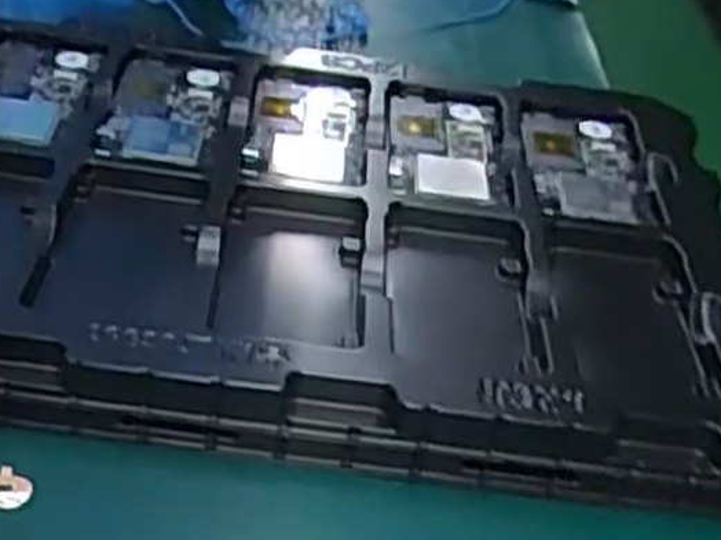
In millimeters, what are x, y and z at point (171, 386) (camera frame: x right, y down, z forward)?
(-79, 49, 442)

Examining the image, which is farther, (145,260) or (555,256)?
(555,256)

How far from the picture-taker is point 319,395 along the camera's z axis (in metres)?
0.457

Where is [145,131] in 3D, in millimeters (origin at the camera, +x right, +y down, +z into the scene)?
(-121, -78, 601)

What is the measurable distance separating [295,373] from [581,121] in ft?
1.037

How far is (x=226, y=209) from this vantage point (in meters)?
0.563

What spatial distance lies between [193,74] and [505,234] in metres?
0.218

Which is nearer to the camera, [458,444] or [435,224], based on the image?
[458,444]

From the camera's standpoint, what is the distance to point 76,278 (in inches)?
19.55

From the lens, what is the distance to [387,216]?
0.579m

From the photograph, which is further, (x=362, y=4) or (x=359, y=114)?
(x=362, y=4)

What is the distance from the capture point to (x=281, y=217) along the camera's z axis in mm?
574

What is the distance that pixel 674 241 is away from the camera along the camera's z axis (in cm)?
60.7

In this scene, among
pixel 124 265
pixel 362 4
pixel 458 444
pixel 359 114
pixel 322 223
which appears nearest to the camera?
pixel 458 444

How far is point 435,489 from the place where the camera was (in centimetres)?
46.0

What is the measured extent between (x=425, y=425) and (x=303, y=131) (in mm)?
242

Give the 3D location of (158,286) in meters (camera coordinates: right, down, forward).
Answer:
(-0.094, 0.008, 0.495)

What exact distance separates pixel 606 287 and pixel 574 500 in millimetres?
135

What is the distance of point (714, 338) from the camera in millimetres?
532

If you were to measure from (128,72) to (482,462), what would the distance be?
329 millimetres

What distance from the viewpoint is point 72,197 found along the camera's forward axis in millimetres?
552

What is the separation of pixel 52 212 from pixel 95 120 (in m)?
0.094

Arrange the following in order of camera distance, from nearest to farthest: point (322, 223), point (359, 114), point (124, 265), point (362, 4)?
point (124, 265) < point (322, 223) < point (359, 114) < point (362, 4)
